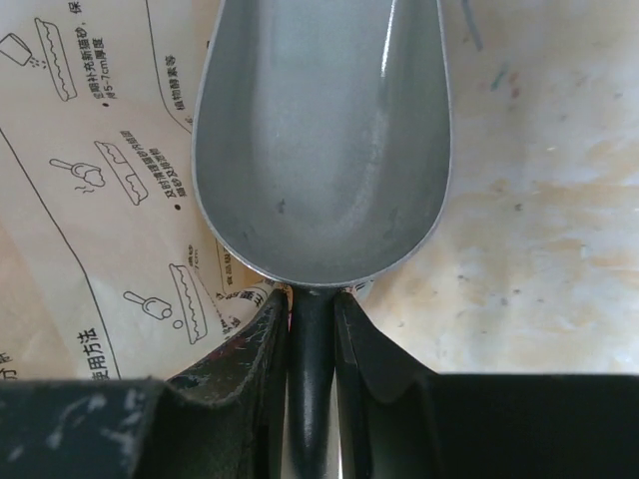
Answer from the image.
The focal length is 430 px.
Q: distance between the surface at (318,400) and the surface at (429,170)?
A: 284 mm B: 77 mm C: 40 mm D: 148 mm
B
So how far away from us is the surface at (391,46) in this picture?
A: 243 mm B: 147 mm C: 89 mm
B
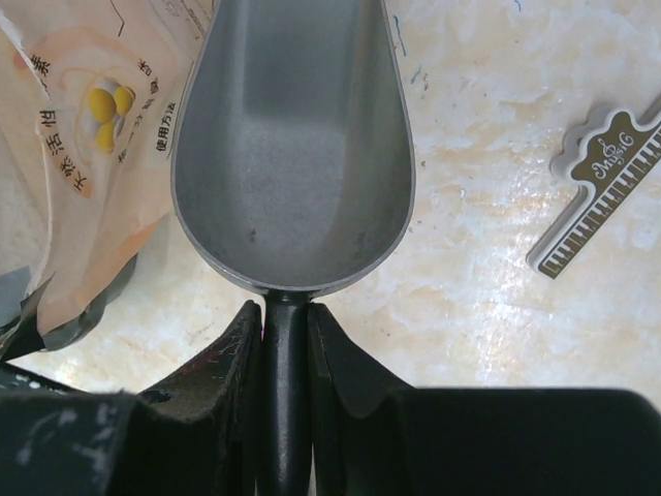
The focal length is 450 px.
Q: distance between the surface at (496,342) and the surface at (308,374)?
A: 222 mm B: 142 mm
A
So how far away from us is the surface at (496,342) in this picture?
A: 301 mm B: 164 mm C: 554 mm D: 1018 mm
A
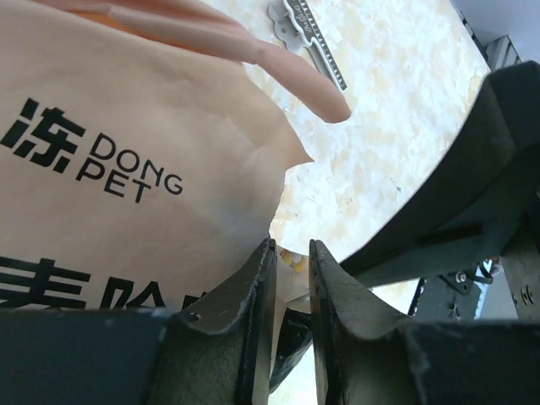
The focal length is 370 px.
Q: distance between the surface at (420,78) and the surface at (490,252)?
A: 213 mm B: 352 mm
B
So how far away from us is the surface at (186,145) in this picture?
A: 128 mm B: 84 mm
A
